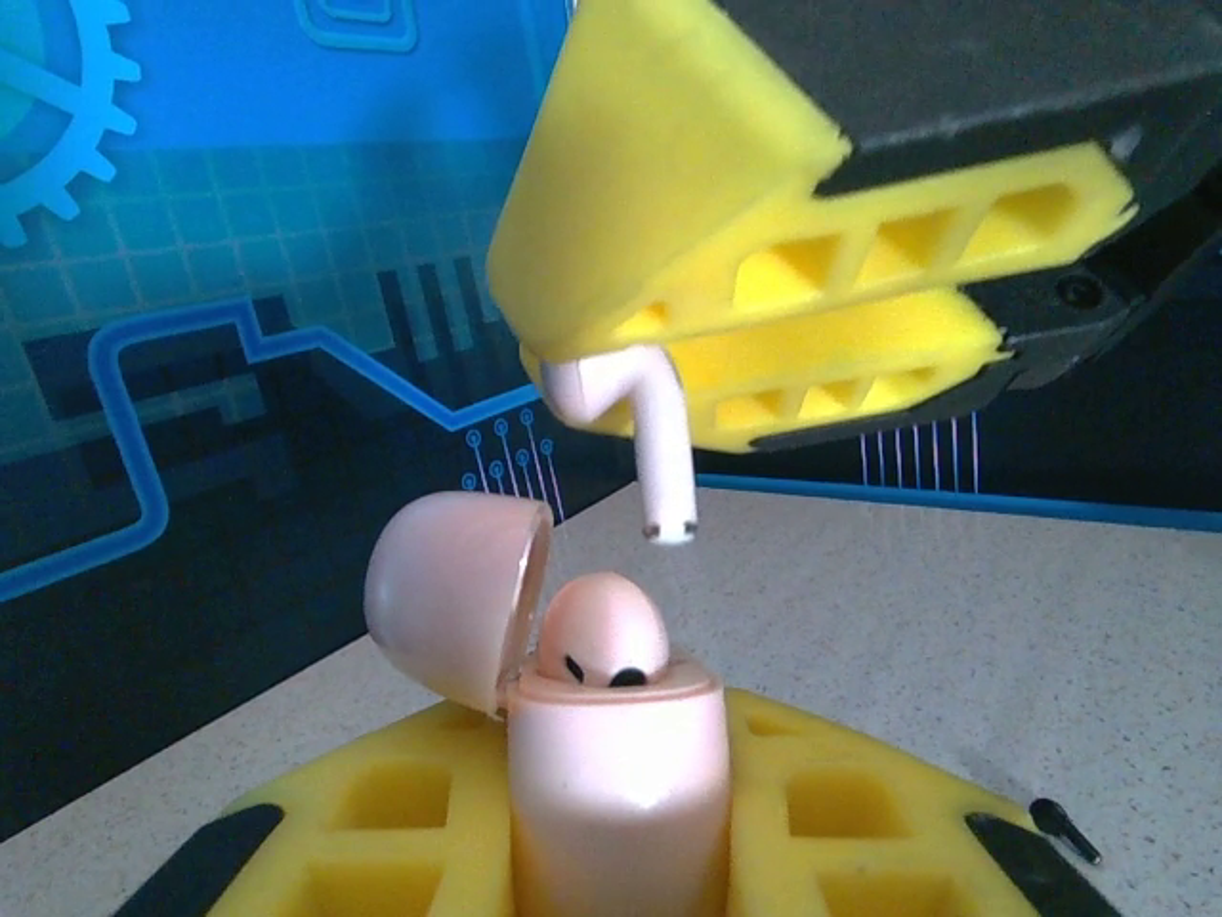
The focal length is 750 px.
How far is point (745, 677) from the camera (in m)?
0.484
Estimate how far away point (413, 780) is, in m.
0.066
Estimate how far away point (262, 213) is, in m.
0.570
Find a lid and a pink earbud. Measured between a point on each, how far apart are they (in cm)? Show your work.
Lid: pixel (461, 558), depth ~ 6.8 cm
Pink earbud: pixel (604, 639), depth ~ 6.4 cm
Difference in the image plane ~ 1.5 cm
Depth difference = 6.8 - 6.4 = 0.4 cm
Distance = sqrt(difference in the image plane**2 + depth difference**2) = sqrt(1.5**2 + 0.4**2) = 1.6 cm
